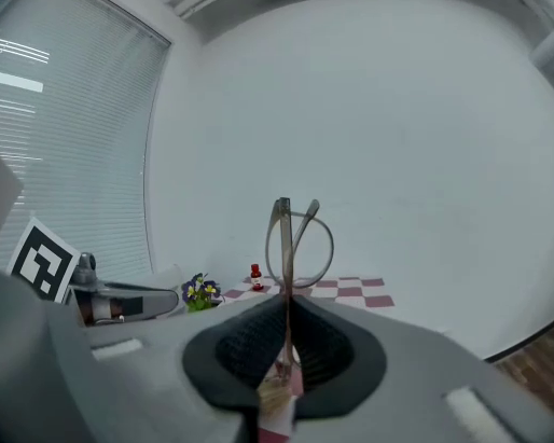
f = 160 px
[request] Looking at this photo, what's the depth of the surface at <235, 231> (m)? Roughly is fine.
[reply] Roughly 0.85 metres from the viewpoint.
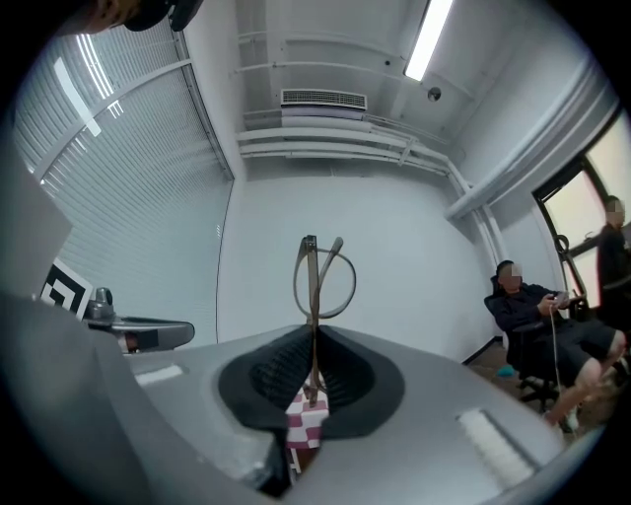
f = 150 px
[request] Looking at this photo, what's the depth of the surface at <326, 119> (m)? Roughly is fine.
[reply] Roughly 1.21 metres from the viewpoint.
